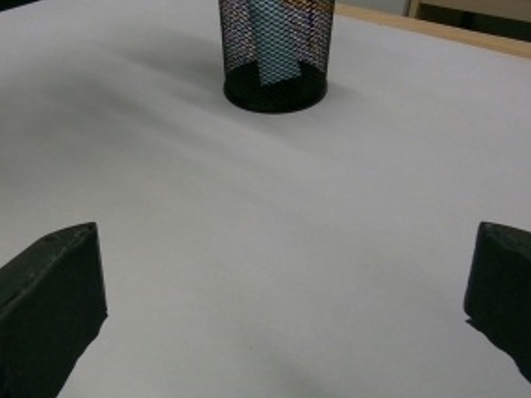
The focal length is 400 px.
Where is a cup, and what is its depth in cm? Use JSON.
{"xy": [228, 36], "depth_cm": 27.8}
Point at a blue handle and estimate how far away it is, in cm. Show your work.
Location: (271, 39)
Edges: (257, 38), (289, 32)
Span in pixels = sqrt((289 - 257)^2 + (38 - 32)^2) = 33 px
Actual span ≈ 2.1 cm
Depth = focal length * actual span / span in pixels = 400 * 2.1 / 33 = 25.5 cm
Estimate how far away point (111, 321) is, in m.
0.18
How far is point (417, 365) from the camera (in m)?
0.16
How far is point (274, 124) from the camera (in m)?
0.29
